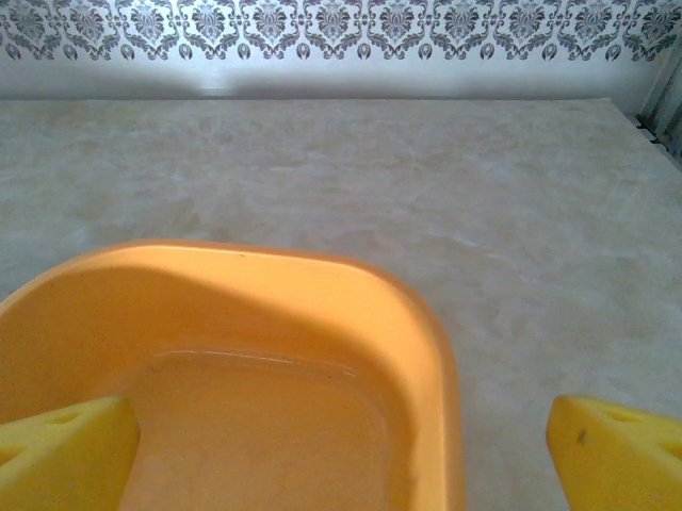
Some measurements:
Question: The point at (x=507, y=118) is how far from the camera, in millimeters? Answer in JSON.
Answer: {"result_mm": 390}

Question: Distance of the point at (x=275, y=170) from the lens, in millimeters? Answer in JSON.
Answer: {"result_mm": 332}

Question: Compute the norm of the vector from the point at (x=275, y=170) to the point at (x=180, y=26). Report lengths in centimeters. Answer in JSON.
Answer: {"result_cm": 20}

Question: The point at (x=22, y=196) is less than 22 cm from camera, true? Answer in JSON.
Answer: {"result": false}

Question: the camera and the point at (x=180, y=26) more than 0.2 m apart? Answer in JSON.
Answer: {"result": true}

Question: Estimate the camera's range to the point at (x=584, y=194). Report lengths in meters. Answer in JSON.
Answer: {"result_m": 0.30}

